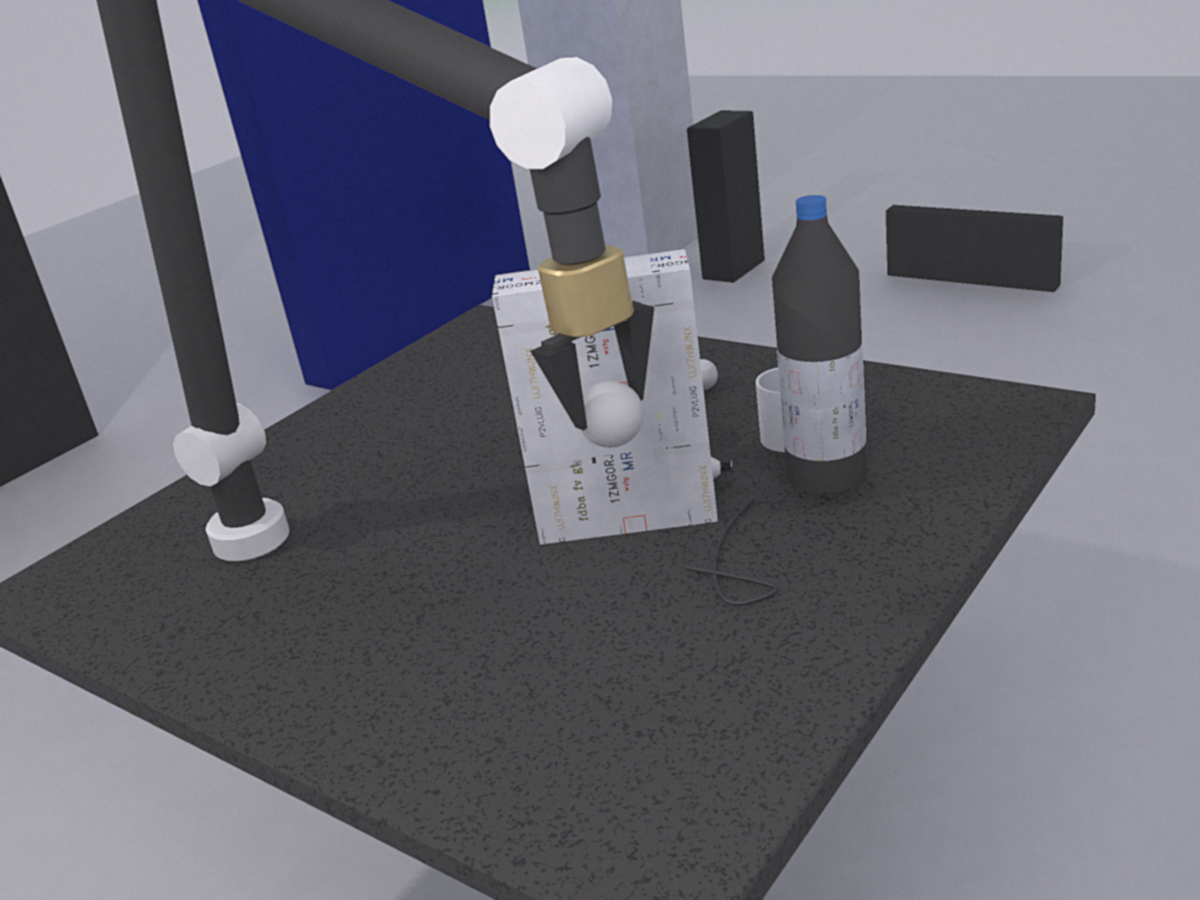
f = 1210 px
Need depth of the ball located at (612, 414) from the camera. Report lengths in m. ~1.00 m
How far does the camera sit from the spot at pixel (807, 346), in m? ~1.22 m
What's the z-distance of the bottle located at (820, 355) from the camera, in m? ~1.22 m
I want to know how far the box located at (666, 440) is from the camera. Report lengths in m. ~1.23 m
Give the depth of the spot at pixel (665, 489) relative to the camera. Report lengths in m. ~1.26 m
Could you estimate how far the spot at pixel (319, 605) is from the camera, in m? ~1.24 m
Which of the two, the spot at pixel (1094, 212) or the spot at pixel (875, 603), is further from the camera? the spot at pixel (1094, 212)
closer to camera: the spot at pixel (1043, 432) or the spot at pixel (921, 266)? the spot at pixel (1043, 432)
